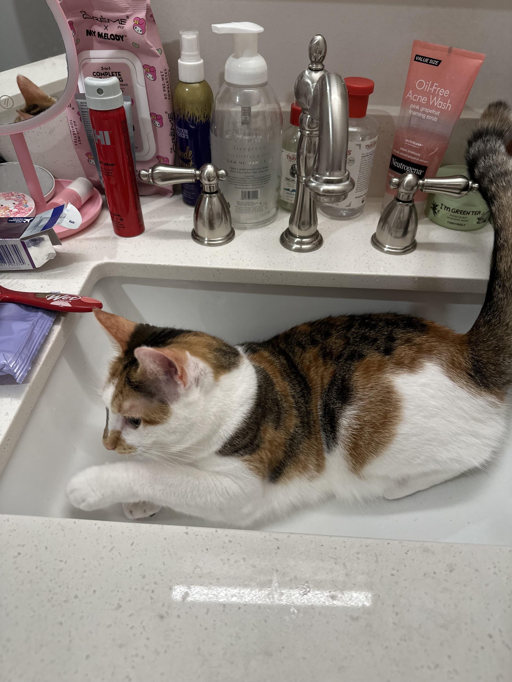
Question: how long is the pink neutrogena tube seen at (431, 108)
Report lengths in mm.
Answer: About 179 mm.

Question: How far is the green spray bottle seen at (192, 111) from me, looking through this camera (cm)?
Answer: About 61.9 cm.

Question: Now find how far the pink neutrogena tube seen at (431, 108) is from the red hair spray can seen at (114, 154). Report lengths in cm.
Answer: About 33.5 cm.

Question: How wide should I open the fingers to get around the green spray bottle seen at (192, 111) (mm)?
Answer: About 41 mm.

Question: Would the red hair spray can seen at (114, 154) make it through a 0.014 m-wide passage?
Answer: No.

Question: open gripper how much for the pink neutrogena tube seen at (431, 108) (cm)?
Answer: About 6.2 cm.

